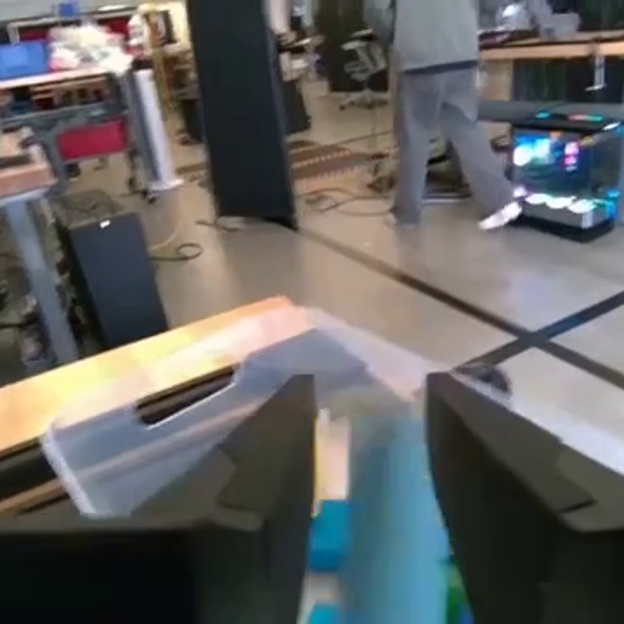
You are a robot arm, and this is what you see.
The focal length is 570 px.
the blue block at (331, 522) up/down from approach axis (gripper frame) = 4.4 in down
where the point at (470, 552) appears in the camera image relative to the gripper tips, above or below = below
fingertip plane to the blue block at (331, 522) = 3.9 in
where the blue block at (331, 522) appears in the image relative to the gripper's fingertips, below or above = below
